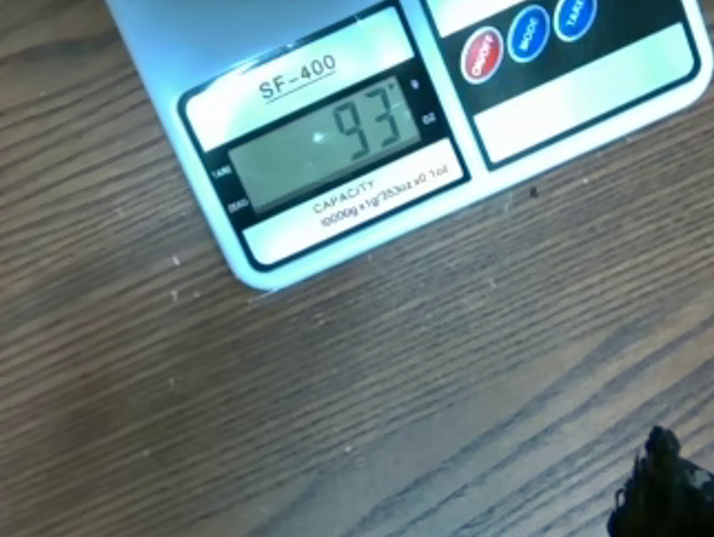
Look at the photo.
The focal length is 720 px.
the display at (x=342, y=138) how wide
0.8 inches
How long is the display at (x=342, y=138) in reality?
2.0 inches
